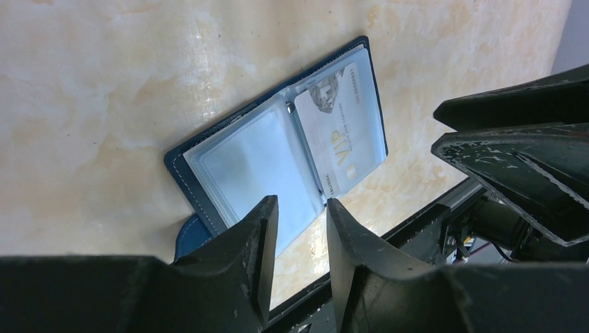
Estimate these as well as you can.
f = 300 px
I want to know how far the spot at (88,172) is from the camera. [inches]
~5.2 inches
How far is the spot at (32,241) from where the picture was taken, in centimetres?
~12.6 centimetres
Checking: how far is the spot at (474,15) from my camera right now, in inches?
~11.8 inches
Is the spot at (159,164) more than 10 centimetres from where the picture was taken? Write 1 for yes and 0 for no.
1
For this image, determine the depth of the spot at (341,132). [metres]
~0.213 metres
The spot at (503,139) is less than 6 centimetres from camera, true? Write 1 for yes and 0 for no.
0
